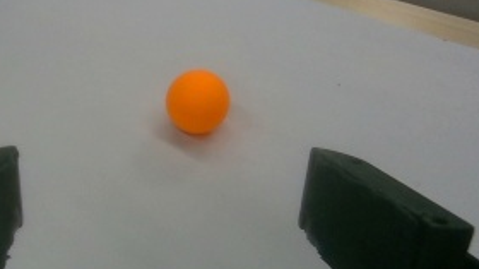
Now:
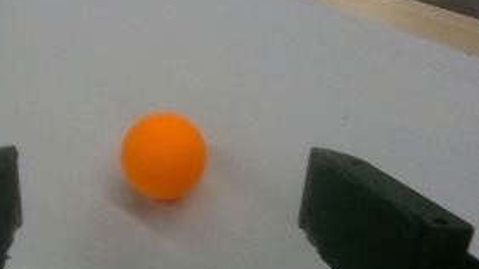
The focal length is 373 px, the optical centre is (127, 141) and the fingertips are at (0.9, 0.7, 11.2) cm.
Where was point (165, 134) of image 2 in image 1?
[200, 83]
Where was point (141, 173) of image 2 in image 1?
[180, 112]
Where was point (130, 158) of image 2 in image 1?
[173, 100]
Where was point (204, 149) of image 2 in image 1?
[228, 98]
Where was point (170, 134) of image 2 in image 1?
[203, 83]
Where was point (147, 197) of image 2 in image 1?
[184, 132]
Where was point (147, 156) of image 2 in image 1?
[186, 100]
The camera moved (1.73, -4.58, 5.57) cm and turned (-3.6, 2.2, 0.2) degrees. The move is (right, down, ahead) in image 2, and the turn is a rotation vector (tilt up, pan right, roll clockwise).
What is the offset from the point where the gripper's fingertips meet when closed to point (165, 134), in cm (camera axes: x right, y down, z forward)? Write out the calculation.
In image 1: (200, 83)
Lens distortion: small
Corrected for the turn = (200, 83) rotated by (3.6, -2.2, -0.2) degrees = (186, 59)
Parallax in y = 59 - 134 = -75 px
Pixels from centre = 59 - 141 = -82 px
Depth = (focal length * move down - pixels from centre * move ahead) / parallax = (373 * (-4.58) - (-82) * 5.57) / (-75) = (-1708.34 - (-456.74)) / (-75) = -1251.6 / (-75) = 16.7 cm
Right of the camera = (x - centre x) * depth / focal length = (165 - 127) * 16.7 / 373 = 1.7 cm
Down from the camera = (y - centre y) * depth / focal length = (134 - 141) * 16.7 / 373 = -0.3 cm
From the fingertips = (right, down, depth) - fingertips = (1.7, -0.3, 16.7) - (0.9, 0.7, 11.2) = (0.8, -1.0, 5.5) cm
Between the fingers? no
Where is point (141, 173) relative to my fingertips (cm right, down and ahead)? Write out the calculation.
In image 1: (180, 112)
Lens distortion: small
Corrected for the turn = (180, 112) rotated by (3.6, -2.2, -0.2) degrees = (166, 88)
Parallax in y = 88 - 173 = -85 px
Pixels from centre = 88 - 141 = -53 px
Depth = (focal length * move down - pixels from centre * move ahead) / parallax = (373 * (-4.58) - (-53) * 5.57) / (-85) = (-1708.34 - (-295.21)) / (-85) = -1413.13 / (-85) = 16.6 cm
Right of the camera = (x - centre x) * depth / focal length = (141 - 127) * 16.6 / 373 = 0.6 cm
Down from the camera = (y - centre y) * depth / focal length = (173 - 141) * 16.6 / 373 = 1.4 cm
From the fingertips = (right, down, depth) - fingertips = (0.6, 1.4, 16.6) - (0.9, 0.7, 11.2) = (-0.3, 0.7, 5.4) cm
Between the fingers? no
